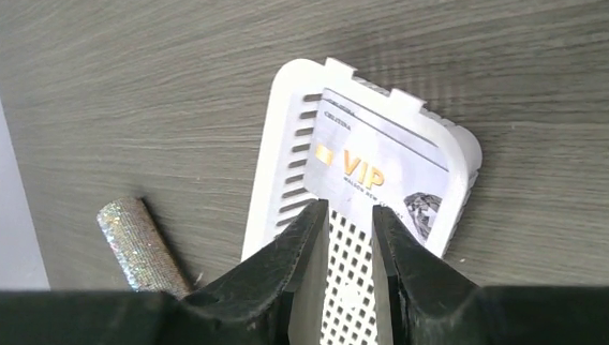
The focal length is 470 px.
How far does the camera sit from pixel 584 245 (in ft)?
0.579

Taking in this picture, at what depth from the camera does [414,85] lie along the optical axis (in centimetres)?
21.5

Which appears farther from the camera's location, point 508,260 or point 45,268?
point 45,268

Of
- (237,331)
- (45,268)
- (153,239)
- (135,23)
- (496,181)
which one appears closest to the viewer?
(237,331)

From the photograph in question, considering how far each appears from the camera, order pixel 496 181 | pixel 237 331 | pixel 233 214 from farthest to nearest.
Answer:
pixel 233 214 → pixel 496 181 → pixel 237 331

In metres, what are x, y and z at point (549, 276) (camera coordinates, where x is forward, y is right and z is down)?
(0.190, 0.106, 0.045)

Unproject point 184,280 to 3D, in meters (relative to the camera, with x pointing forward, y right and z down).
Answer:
(0.409, -0.100, 0.091)

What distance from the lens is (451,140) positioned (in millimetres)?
165

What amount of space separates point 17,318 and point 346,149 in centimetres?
20.1

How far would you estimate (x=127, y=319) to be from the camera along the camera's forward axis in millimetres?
35

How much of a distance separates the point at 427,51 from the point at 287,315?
16.0 centimetres

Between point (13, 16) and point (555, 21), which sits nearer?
point (555, 21)

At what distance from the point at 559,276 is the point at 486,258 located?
0.107ft

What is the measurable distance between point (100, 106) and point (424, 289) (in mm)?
444

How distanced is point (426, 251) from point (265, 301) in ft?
0.138

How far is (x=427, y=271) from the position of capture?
86 millimetres

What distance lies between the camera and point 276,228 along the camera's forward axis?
26.7cm

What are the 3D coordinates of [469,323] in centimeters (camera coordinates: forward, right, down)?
(4.0, 1.4, 1.3)

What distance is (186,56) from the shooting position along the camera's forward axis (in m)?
0.339

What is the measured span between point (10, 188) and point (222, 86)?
1.857ft

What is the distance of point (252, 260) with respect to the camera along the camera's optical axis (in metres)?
0.097

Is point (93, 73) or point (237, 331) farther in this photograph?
point (93, 73)

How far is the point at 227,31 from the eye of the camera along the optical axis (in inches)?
11.81
